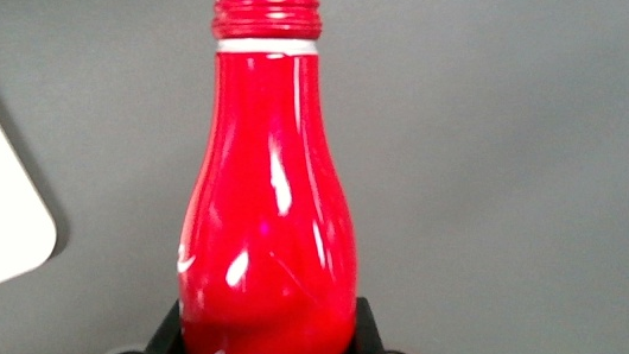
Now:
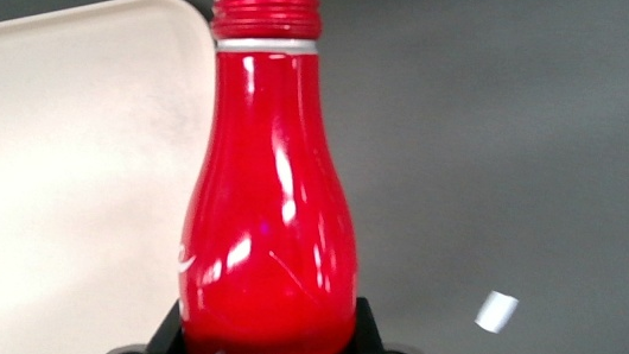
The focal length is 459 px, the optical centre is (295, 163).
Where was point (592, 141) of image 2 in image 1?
hidden
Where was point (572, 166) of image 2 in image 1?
hidden
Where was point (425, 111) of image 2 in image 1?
[118, 25]
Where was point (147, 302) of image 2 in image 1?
out of view
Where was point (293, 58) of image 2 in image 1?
moved
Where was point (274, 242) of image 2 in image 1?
moved
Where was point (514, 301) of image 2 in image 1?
hidden
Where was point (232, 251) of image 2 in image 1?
moved
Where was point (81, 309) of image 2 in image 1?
out of view
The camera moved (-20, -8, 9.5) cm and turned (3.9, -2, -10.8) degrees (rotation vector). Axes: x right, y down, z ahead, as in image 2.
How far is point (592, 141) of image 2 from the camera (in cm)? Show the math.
Match in image 1: hidden, so can't triangulate
Depth by eye ≈ 31.1 cm
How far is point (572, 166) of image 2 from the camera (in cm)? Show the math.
Match in image 1: hidden, so can't triangulate
Depth by eye ≈ 31.3 cm
